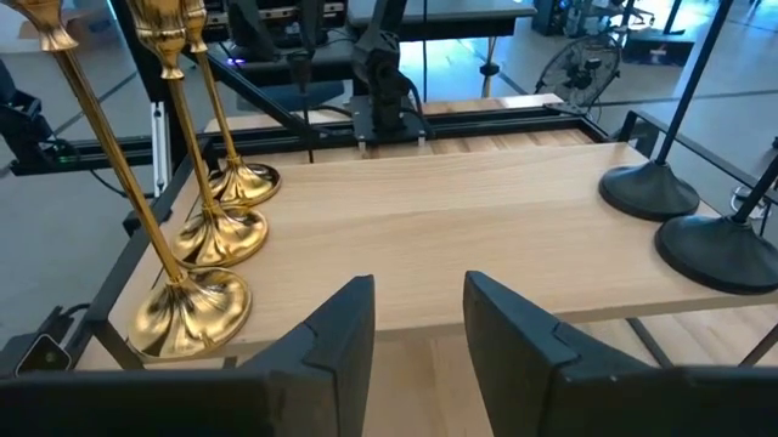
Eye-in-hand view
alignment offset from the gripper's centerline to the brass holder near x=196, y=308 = left by 11.7cm, down by 6.8cm
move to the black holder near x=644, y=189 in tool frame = right by 18.6cm, down by 2.7cm, forward by 19.1cm
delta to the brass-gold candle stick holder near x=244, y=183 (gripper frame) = left by 12.7cm, down by 3.0cm, forward by 21.7cm
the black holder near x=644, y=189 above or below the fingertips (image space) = above
